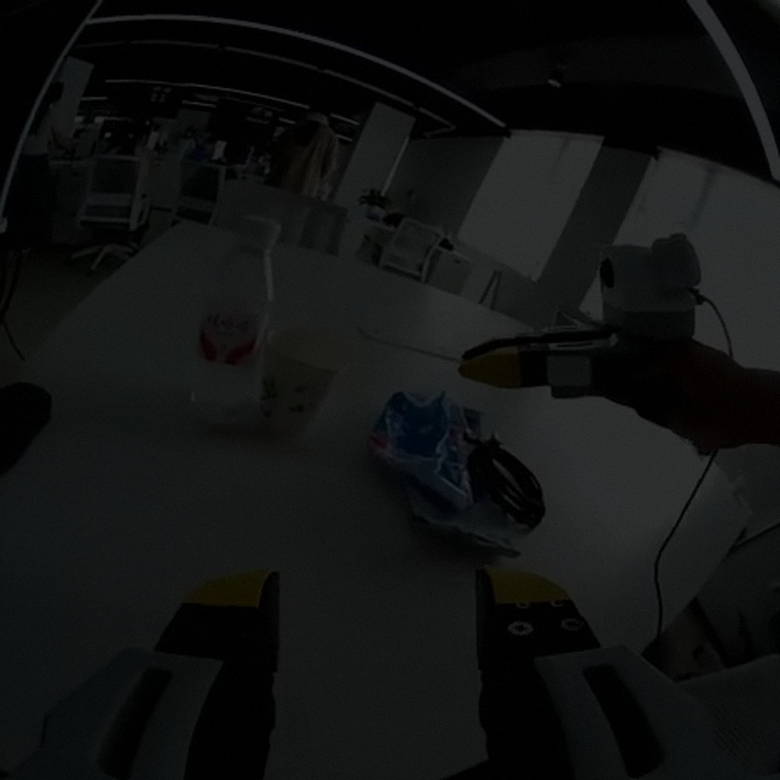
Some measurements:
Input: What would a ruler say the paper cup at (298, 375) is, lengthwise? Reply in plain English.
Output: Taking its longest dimension, the paper cup at (298, 375) measures about 0.093 metres.
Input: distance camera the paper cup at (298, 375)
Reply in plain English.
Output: Looking through the camera, the paper cup at (298, 375) is about 0.283 metres away.
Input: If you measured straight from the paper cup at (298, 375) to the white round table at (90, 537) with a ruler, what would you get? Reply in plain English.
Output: The white round table at (90, 537) lies at a distance from the paper cup at (298, 375) of about 0.197 metres.
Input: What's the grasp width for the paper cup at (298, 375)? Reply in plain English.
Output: Measured across, the paper cup at (298, 375) comes to 0.058 metres.
